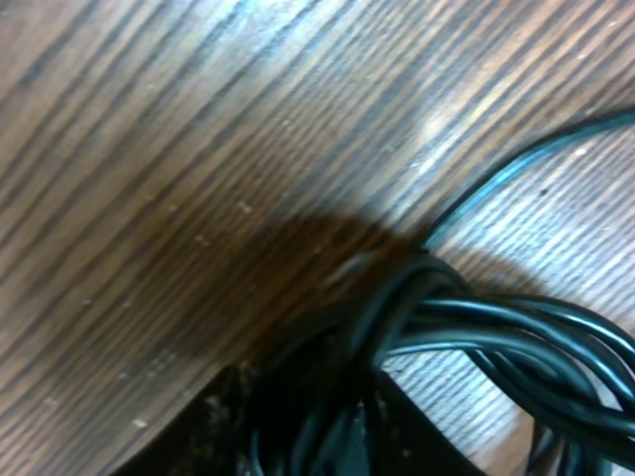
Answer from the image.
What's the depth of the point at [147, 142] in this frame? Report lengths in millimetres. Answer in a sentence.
The distance from the camera to the point at [147, 142] is 94 millimetres.
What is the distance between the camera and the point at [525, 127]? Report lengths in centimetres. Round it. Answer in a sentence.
The z-distance from the camera to the point at [525, 127] is 10 centimetres.
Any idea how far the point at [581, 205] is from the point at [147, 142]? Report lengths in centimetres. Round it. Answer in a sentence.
Going straight from the point at [581, 205] to the point at [147, 142] covers 10 centimetres.
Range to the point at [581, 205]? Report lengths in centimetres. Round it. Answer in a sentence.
In camera coordinates, the point at [581, 205] has a depth of 10 centimetres.
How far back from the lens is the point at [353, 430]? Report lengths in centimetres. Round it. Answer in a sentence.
In camera coordinates, the point at [353, 430] has a depth of 9 centimetres.
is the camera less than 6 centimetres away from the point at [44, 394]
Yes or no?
no
